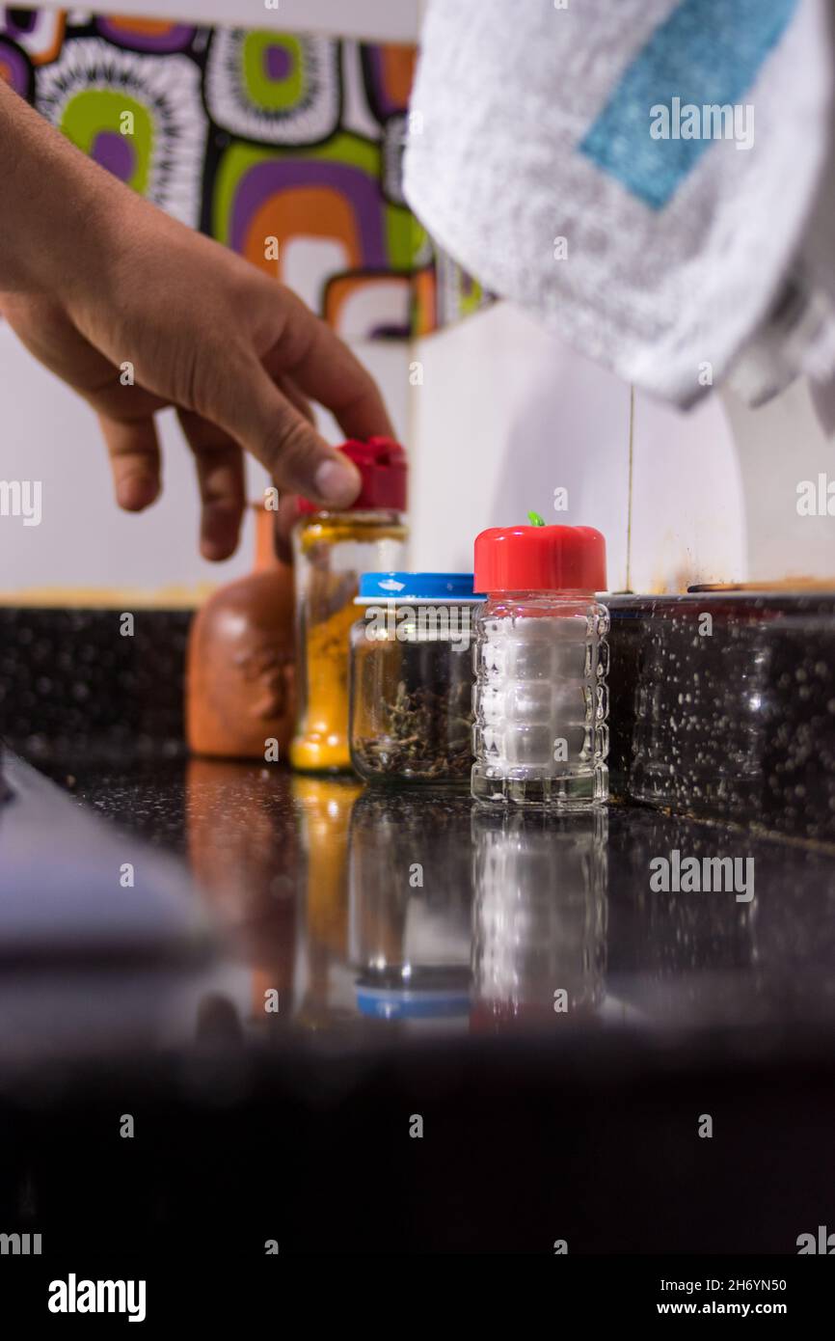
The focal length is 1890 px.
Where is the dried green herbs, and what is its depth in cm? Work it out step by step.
Location: (422, 734)
Endpoints: (361, 766), (471, 707)
Span in pixels = √((471 - 361)² + (766 - 707)²) = 125 px
Actual span ≈ 3.9 cm
Depth = focal length × actual span / span in pixels = 1890 × 3.9 / 125 = 59.0 cm
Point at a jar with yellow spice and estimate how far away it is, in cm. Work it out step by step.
Location: (337, 590)
Endpoints: (303, 770), (375, 437)
Span in pixels = √((375 - 303)² + (770 - 437)²) = 341 px
Actual span ≈ 12.1 cm
Depth = focal length × actual span / span in pixels = 1890 × 12.1 / 341 = 67.1 cm
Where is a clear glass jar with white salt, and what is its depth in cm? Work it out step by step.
Location: (542, 670)
Endpoints: (539, 807), (542, 525)
Span in pixels = √((542 - 539)² + (807 - 525)²) = 282 px
Actual span ≈ 8.3 cm
Depth = focal length × actual span / span in pixels = 1890 × 8.3 / 282 = 55.6 cm
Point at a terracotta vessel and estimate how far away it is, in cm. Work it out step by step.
Location: (244, 661)
Endpoints: (228, 755), (265, 511)
Span in pixels = √((265 - 228)² + (755 - 511)²) = 247 px
Actual span ≈ 9.7 cm
Depth = focal length × actual span / span in pixels = 1890 × 9.7 / 247 = 74.2 cm
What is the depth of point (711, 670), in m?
0.525
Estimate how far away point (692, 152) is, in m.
0.494
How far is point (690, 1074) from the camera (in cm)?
35.3
